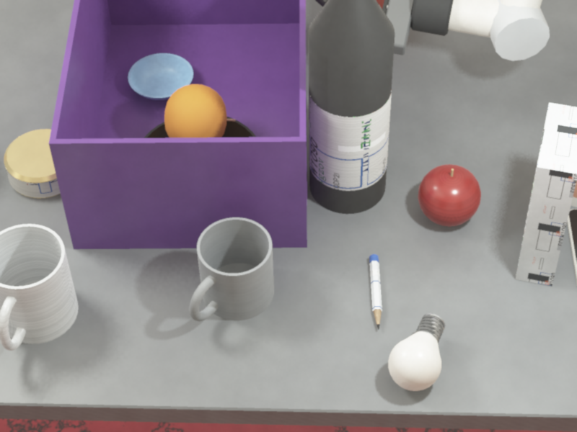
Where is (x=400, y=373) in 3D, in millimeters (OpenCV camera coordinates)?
(111, 155, 1245)

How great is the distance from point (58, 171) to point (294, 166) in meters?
0.245

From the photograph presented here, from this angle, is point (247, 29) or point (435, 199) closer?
point (435, 199)

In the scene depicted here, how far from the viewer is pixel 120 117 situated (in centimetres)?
153.3

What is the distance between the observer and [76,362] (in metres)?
1.305

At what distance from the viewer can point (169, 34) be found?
1.631m

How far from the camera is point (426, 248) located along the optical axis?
1396 millimetres

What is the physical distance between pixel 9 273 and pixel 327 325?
342mm

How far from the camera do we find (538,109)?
60.37 inches

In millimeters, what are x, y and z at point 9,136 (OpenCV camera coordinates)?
(-336, -96, 1520)

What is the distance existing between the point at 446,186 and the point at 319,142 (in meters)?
0.147

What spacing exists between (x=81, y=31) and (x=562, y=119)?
0.547 m

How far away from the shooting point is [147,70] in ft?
5.166

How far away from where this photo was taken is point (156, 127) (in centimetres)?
148.3

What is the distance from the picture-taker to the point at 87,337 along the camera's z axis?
1.326 meters

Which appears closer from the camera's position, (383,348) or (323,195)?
(383,348)
